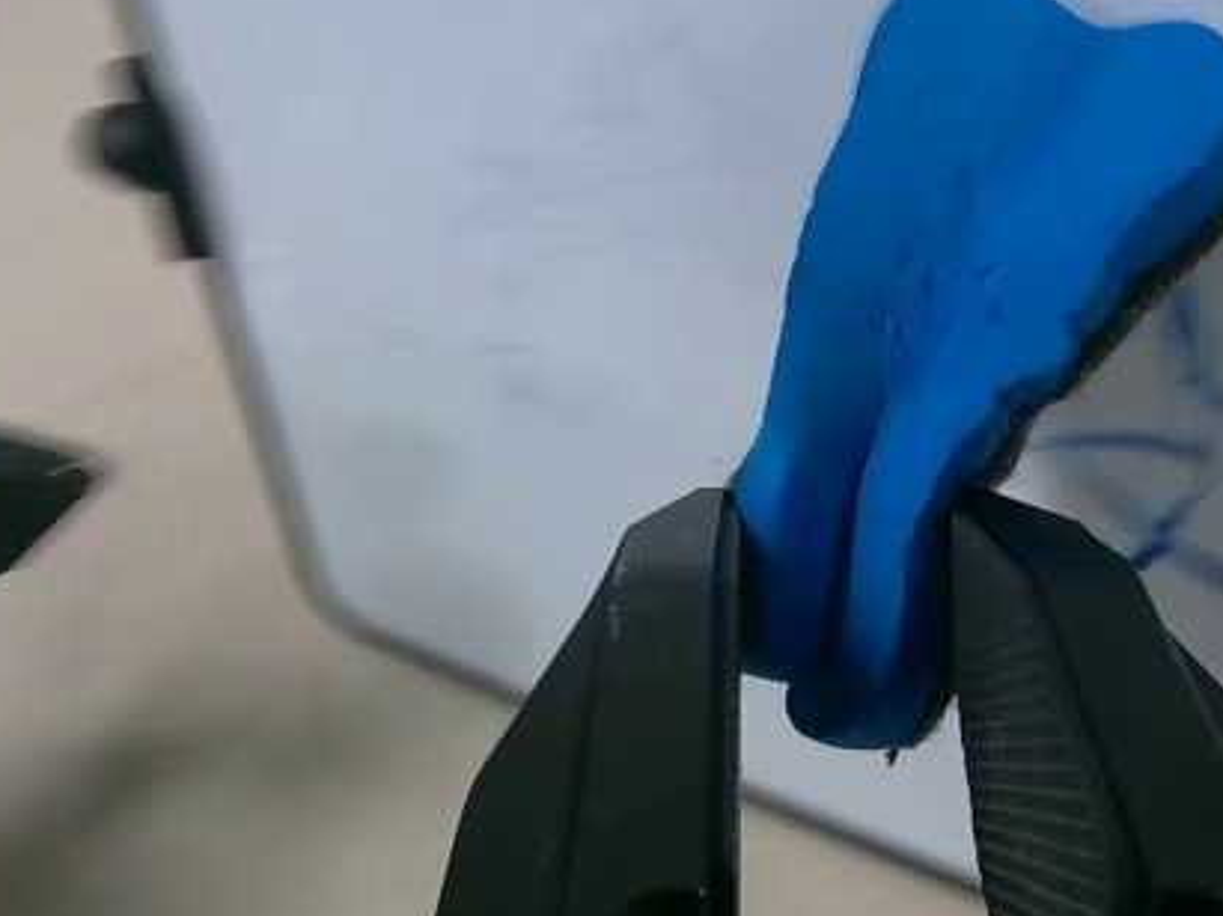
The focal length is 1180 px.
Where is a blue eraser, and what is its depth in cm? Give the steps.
Pixel: (1037, 165)
Endpoints: (832, 741), (1094, 26)
Size in pixels = sqrt((1094 - 832)^2 + (741 - 26)^2) = 761 px
Real size ≈ 6.6 cm
Depth = focal length * real size / size in pixels = 1180 * 6.6 / 761 = 10.2 cm
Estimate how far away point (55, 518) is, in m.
0.20
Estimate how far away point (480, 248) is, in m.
0.17
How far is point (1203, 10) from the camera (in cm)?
11.2
